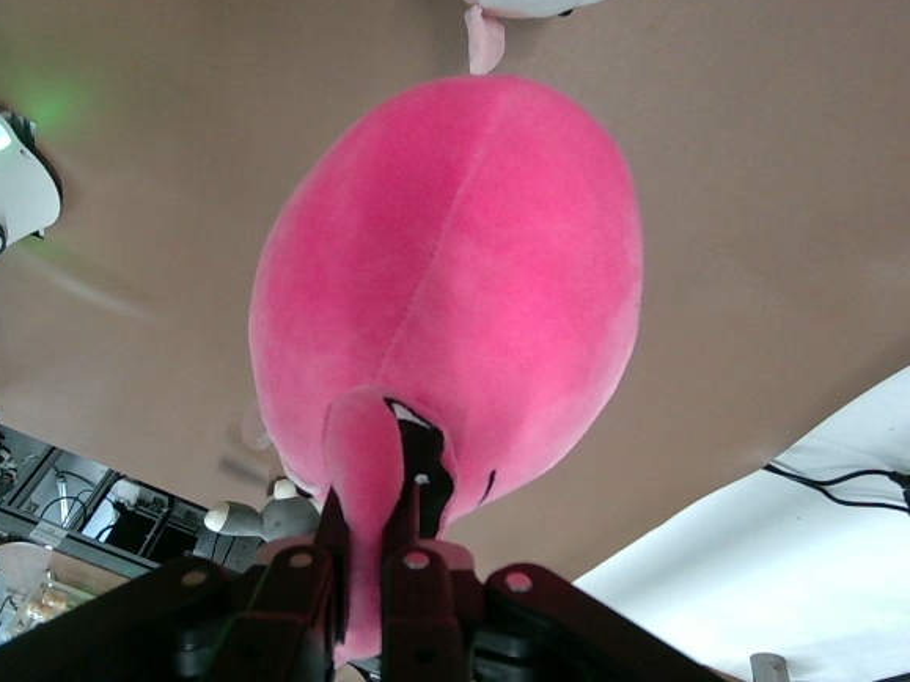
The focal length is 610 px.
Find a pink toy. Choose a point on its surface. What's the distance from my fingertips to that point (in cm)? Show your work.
Where the fingertips would meet: at (372, 541), depth ≈ 16.4 cm
Pink toy: at (450, 269), depth ≈ 18.2 cm
Ahead = object depth - fingertip depth = 18.2 - 16.4 = 1.8 cm
Right of the fingertips ≈ 2.2 cm
Down from the fingertips ≈ -7.5 cm
Total distance = sqrt(ahead^2 + right^2 + down^2) = sqrt(1.8^2 + 2.2^2 + (-7.5)^2) = 8.0 cm
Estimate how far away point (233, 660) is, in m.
0.084
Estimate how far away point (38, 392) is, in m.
1.105
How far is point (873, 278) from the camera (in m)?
0.585
